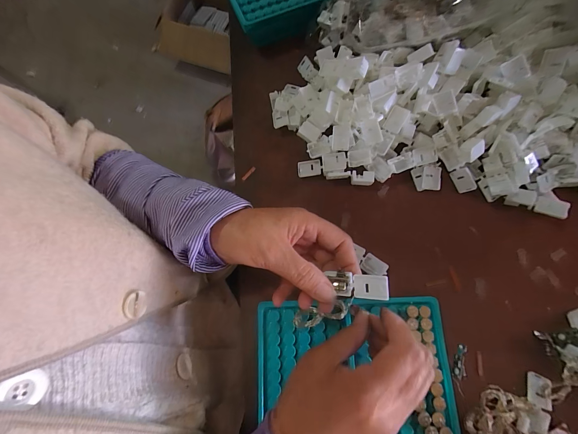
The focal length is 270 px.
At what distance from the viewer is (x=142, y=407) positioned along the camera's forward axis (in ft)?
0.69

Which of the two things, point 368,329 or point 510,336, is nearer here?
point 368,329

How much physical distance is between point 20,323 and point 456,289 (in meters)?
0.36

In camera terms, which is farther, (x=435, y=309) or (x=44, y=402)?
(x=435, y=309)

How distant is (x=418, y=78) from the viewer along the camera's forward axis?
296 millimetres

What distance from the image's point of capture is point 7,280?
6.14 inches

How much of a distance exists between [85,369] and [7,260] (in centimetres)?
8.9

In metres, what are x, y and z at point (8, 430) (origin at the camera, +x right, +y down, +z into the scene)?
(-0.148, 0.113, 0.143)

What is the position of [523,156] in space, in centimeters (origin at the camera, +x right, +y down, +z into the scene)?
(25.9, -6.7, 29.7)

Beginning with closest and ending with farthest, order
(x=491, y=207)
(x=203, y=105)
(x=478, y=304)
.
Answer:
(x=478, y=304)
(x=491, y=207)
(x=203, y=105)

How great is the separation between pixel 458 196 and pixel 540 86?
5.58 inches

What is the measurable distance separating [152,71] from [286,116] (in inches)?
56.63

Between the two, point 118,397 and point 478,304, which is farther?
point 478,304

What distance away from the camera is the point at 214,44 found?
4.098 feet

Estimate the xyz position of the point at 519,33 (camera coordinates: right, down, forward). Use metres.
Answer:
(0.260, -0.206, 0.304)

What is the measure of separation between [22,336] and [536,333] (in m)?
0.42

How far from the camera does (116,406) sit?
196 mm

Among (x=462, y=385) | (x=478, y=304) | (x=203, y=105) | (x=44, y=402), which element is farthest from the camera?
(x=203, y=105)

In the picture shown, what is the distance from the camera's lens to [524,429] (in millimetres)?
249

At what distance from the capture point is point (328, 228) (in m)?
0.24

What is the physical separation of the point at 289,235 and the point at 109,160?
225 millimetres

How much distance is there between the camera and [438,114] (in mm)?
305

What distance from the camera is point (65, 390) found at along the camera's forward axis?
0.17 meters
